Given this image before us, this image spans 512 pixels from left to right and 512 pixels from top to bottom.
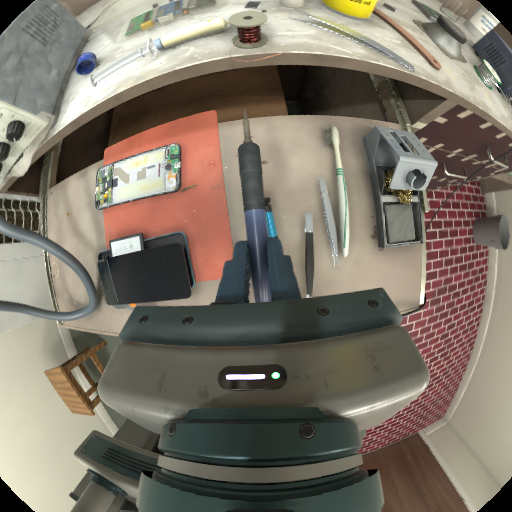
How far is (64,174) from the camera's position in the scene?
326 mm

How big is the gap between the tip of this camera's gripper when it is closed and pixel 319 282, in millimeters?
128

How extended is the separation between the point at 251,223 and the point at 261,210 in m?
0.013

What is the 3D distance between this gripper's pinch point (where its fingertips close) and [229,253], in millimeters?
97

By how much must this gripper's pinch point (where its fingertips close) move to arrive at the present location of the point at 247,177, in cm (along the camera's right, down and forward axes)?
(-0.9, -5.8, -1.0)

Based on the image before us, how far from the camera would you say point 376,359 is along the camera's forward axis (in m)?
0.047

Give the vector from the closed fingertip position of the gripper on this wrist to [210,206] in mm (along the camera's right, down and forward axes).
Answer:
(-60, -58, 86)

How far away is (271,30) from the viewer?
0.107 metres

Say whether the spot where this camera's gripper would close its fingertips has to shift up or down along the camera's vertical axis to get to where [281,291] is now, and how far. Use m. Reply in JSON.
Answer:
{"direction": "down", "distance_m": 0.022}

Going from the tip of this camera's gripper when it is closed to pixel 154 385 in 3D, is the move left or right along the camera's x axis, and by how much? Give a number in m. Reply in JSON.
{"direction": "left", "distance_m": 0.032}

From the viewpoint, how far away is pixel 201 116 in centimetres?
23.8

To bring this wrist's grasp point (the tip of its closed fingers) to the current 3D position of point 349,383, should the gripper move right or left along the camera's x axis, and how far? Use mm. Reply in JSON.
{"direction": "right", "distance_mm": 23}

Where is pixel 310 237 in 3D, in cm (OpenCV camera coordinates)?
(6.7, -2.3, 24.5)

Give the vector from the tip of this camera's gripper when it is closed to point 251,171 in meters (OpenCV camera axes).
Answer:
(-0.006, -0.063, -0.011)

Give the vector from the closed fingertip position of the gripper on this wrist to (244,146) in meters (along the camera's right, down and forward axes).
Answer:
(-0.012, -0.087, -0.010)

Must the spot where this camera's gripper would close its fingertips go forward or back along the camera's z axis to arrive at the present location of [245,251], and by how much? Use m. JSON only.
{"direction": "back", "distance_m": 0.021}

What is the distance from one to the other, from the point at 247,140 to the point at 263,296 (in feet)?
0.434

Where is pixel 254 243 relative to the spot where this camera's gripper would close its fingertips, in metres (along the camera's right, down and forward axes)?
(-0.003, -0.005, -0.011)

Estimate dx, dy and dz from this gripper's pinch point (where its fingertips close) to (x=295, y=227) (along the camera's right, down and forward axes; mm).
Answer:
(47, -31, 86)
